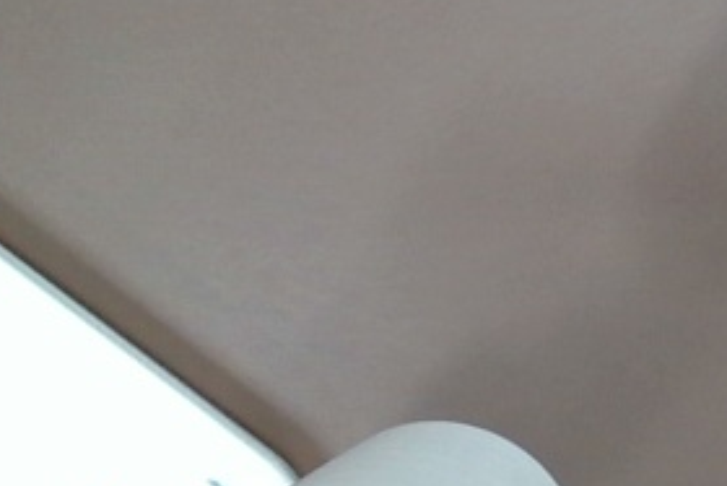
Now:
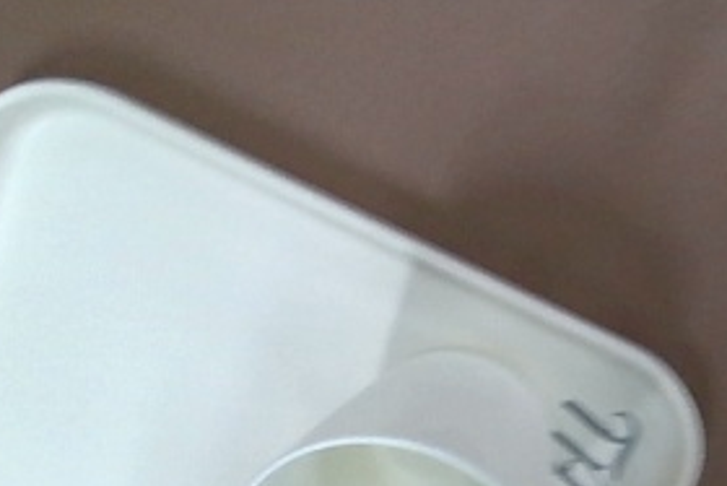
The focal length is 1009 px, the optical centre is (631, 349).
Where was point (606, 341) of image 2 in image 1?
[238, 446]
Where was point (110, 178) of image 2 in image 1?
out of view
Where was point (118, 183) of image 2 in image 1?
out of view
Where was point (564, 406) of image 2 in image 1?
out of view
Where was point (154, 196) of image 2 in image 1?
out of view
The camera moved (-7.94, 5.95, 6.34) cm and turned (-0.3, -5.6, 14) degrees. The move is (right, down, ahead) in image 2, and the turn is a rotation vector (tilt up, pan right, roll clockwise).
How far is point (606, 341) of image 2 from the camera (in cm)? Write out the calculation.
Same point in image 1: (238, 446)
Lens distortion: small
With the camera's turn undone = (238, 446) rotated by (0.3, 5.6, -14) degrees = (380, 515)
Parallax in x = 380 − 606 = -226 px
Pixels from centre = 380 − 631 = -251 px
Depth = (focal length × move right − pixels from centre × move ahead) / parallax = (1009 × (-7.94) − (-251) × 6.34) / (-226) = (-8011.46 − (-1591.34)) / (-226) = -6420.12 / (-226) = 28.4 cm
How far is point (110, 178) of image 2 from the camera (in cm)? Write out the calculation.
Same point in image 1: out of view, so can't triangulate
Estimated depth ≈ 27.5 cm
